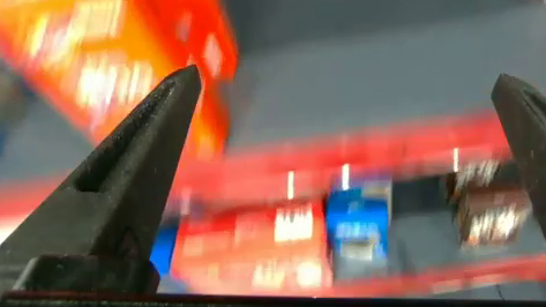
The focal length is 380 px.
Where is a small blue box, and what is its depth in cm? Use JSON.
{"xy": [358, 207], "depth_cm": 59.6}
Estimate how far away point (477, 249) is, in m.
0.642
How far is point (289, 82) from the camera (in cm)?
39.3
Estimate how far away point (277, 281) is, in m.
0.593
